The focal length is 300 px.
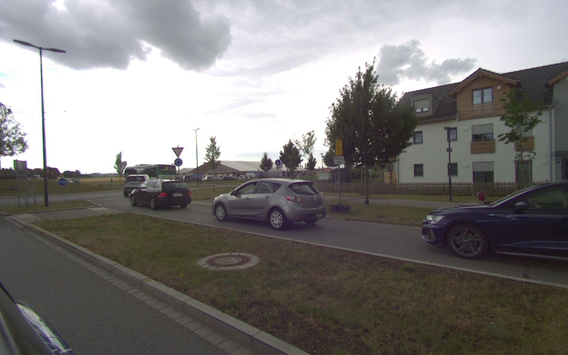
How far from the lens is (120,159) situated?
5096 centimetres

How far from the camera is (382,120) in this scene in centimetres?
1349

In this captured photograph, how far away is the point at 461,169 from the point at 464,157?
2.97 ft

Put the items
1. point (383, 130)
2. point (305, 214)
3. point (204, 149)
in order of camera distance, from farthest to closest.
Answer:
1. point (204, 149)
2. point (383, 130)
3. point (305, 214)

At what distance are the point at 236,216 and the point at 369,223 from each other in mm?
4323

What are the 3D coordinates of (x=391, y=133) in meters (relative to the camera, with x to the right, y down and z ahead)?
(5.24, -2.07, 14.68)

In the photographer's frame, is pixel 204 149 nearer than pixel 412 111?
No

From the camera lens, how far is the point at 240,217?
31.2 feet

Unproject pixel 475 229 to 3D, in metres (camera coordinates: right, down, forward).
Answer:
(3.40, 0.90, 5.37)

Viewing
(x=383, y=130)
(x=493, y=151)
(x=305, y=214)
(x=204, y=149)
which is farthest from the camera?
(x=204, y=149)

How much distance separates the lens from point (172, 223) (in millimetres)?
9382

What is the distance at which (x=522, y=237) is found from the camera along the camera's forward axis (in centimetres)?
490

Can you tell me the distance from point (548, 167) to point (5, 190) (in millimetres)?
42043

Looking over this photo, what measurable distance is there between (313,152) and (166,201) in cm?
2874

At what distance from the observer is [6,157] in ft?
99.1

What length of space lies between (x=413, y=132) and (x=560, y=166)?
14649mm

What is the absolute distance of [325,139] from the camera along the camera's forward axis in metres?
15.6

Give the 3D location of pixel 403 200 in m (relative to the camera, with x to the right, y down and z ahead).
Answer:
(7.24, 1.37, 18.25)

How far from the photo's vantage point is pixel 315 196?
331 inches

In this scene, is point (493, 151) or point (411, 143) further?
point (493, 151)

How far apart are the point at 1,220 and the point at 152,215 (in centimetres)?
582

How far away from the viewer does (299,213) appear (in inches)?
319

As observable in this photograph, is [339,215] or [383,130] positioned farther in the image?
[383,130]
